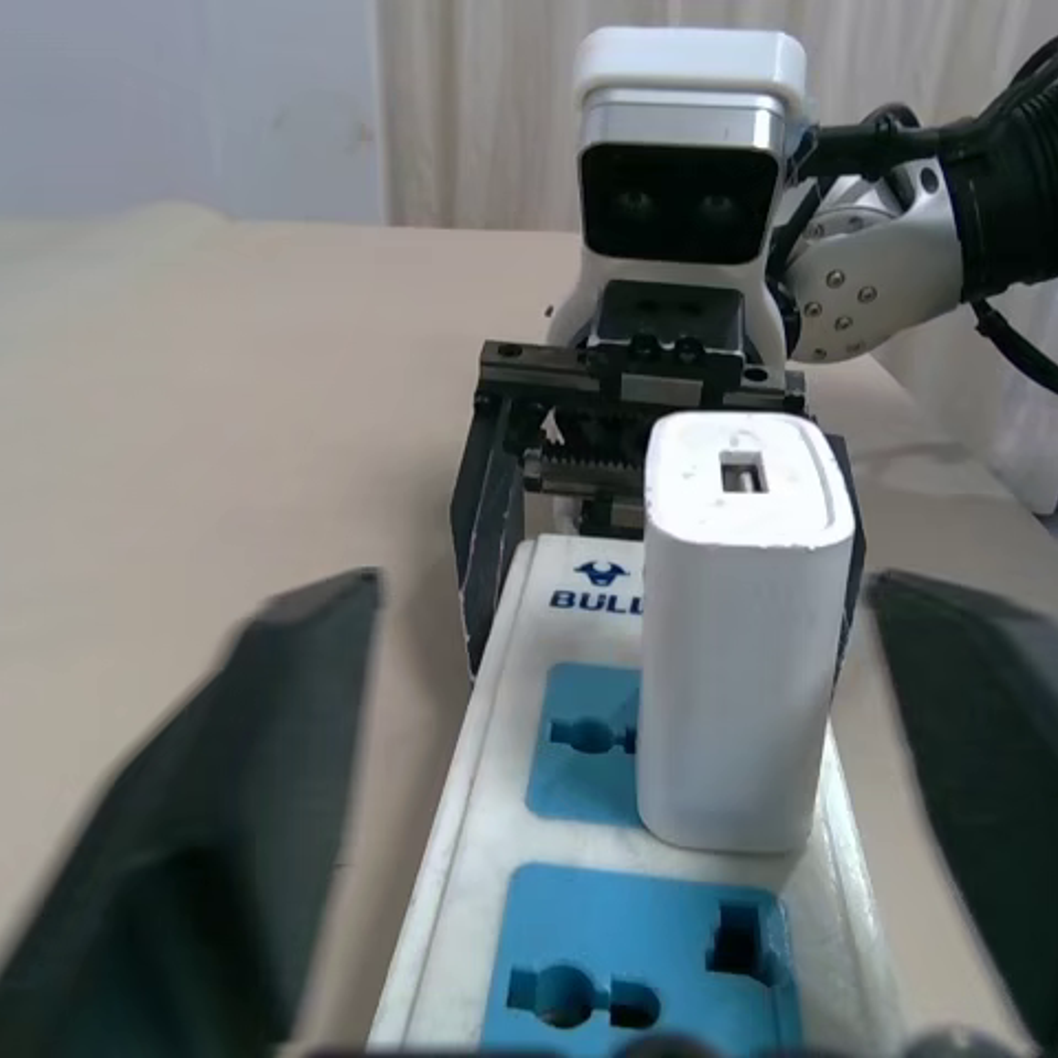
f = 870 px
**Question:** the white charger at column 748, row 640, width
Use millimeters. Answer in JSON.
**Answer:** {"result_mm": 24}

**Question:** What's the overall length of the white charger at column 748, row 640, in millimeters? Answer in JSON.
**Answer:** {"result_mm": 60}

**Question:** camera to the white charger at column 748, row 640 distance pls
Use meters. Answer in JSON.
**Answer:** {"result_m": 0.101}

